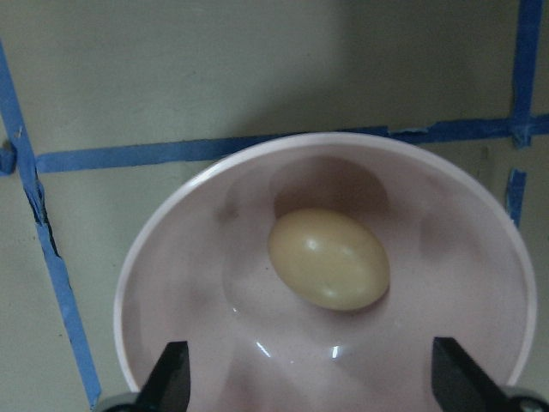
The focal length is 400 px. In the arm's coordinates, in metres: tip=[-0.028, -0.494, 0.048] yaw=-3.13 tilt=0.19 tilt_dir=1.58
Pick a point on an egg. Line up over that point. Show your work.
Egg: at (328, 257)
Spot straight below the gripper: (301, 290)
Gap right in the image ≈ 0.010 m
Gap up in the image ≈ 0.032 m
Image right, in the arm's axes = (cos(yaw), sin(yaw)) = (cos(-3.13), sin(-3.13)) = (-1.000, -0.012)
Image up, in the arm's axes = (-sin(yaw), cos(yaw)) = (0.012, -1.000)
Move = gap right × image right + gap up × image up = 0.010 × (-1.000, -0.012) + 0.032 × (0.012, -1.000) = (-0.010, -0.032) m
Goal = tip + move = (-0.028, -0.494) + (-0.010, -0.032) = (-0.038, -0.526) m
Distance to move = √((-0.010)² + (-0.032)²) = 0.034 m
Lined up already (within 0.02 m)? 0.034 ≥ 0.02, so no
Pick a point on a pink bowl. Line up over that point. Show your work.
Pink bowl: at (199, 282)
Spot straight below the gripper: (301, 290)
Gap right in the image ≈ -0.049 m
Gap up in the image ≈ 0.013 m
Image right, in the arm's axes = (cos(yaw), sin(yaw)) = (cos(-3.13), sin(-3.13)) = (-1.000, -0.012)
Image up, in the arm's axes = (-sin(yaw), cos(yaw)) = (0.012, -1.000)
Move = gap right × image right + gap up × image up = -0.049 × (-1.000, -0.012) + 0.013 × (0.012, -1.000) = (0.049, -0.012) m
Goal = tip + move = (-0.028, -0.494) + (0.049, -0.012) = (0.021, -0.506) m
Distance to move = √(0.049² + (-0.012)²) = 0.050 m
Lined up already (within 0.02 m)? 0.050 ≥ 0.02, so no
